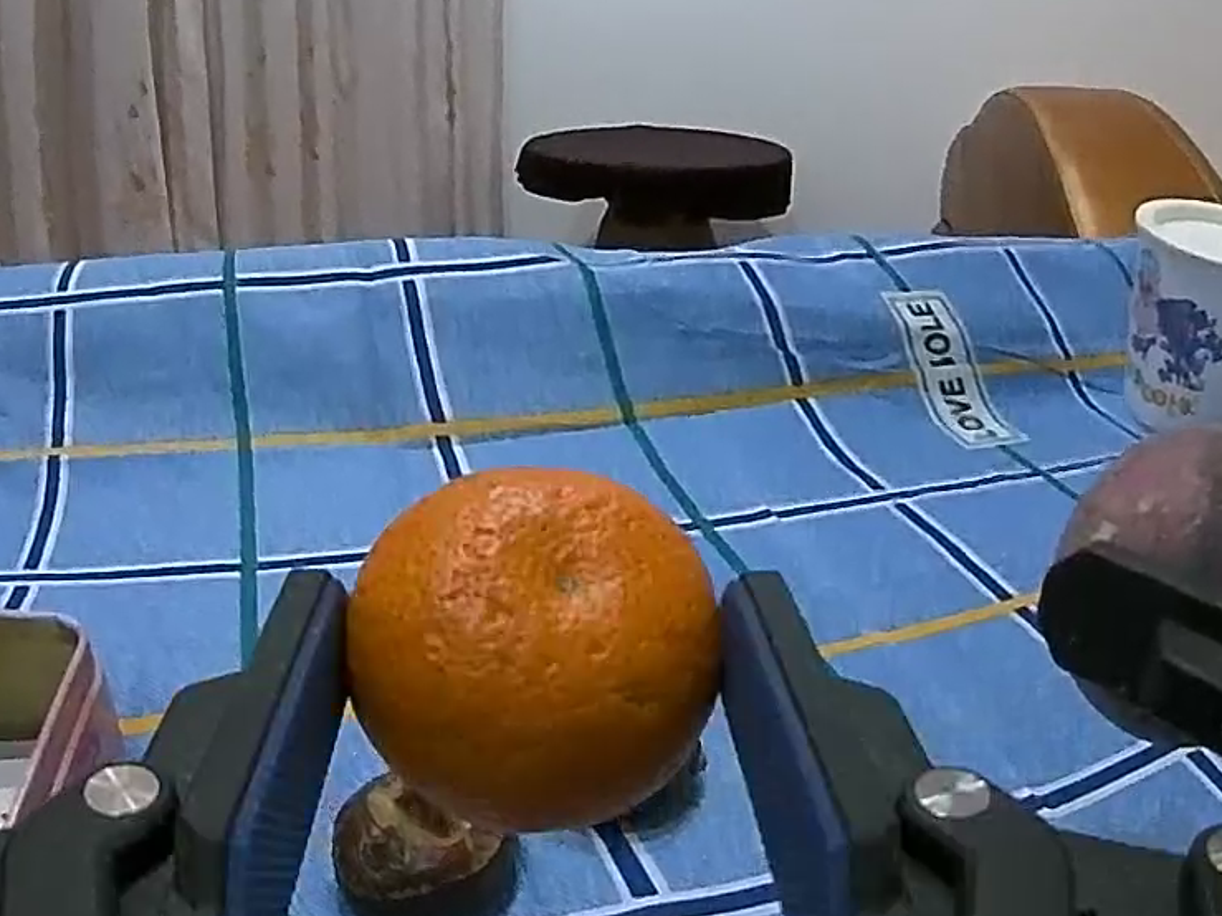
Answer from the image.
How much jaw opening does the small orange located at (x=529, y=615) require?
approximately 4.3 cm

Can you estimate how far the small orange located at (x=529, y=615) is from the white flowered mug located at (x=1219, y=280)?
approximately 40.4 cm

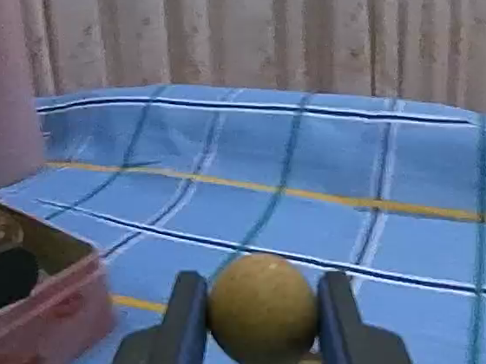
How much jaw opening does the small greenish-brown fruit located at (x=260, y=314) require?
approximately 2.3 cm

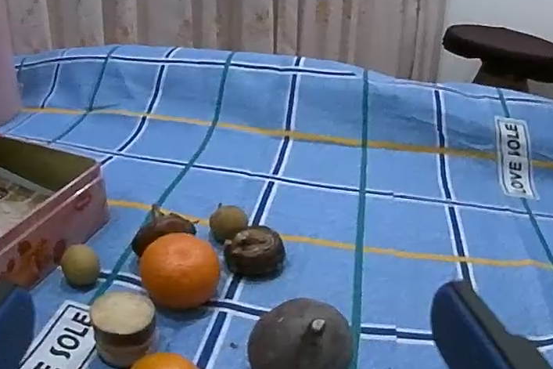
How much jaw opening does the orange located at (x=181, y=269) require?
approximately 4.6 cm

